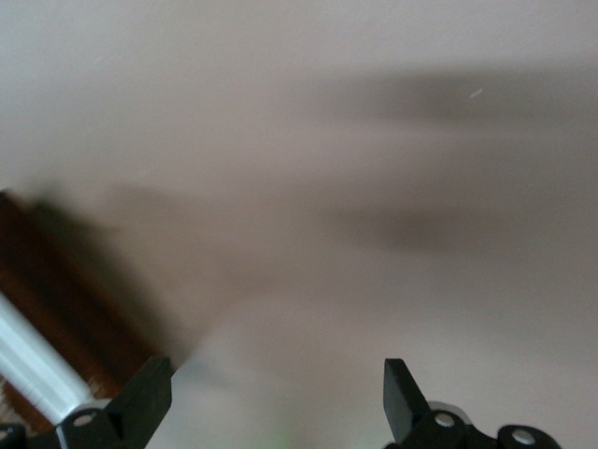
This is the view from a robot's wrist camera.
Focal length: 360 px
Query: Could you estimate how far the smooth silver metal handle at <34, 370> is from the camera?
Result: Approximately 0.430 meters
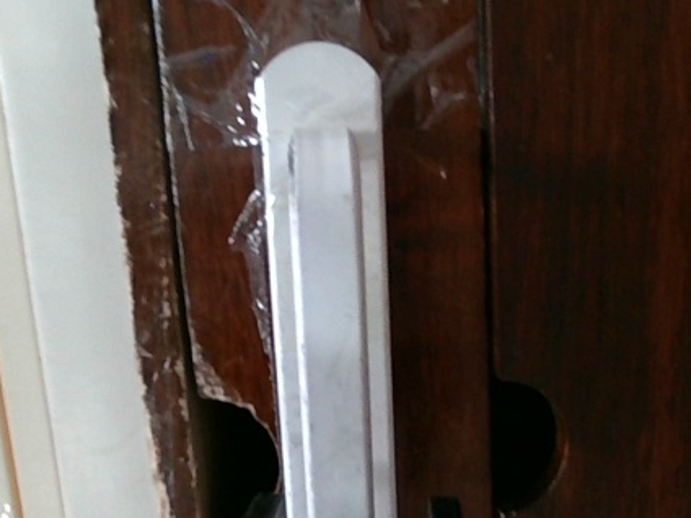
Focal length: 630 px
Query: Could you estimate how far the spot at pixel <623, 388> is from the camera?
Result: Approximately 0.173 meters
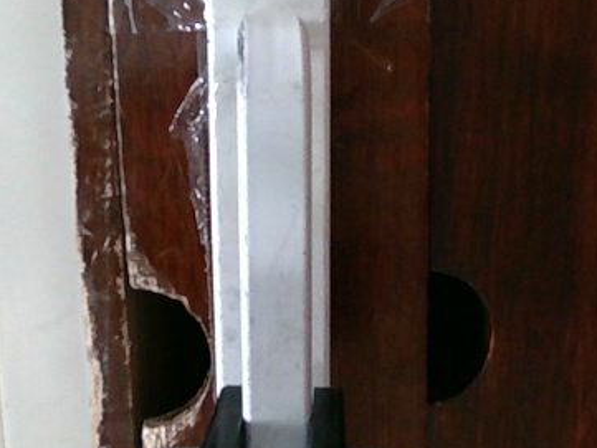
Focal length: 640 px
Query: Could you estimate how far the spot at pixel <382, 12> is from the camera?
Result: Approximately 0.166 meters
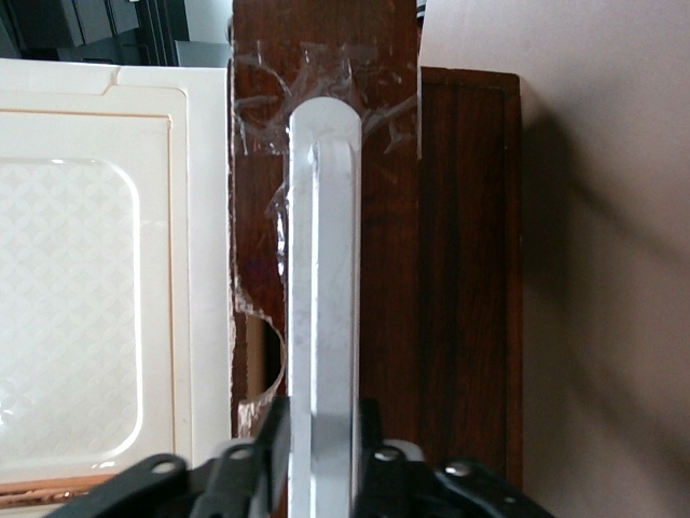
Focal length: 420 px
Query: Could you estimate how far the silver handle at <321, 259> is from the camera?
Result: Approximately 0.157 meters
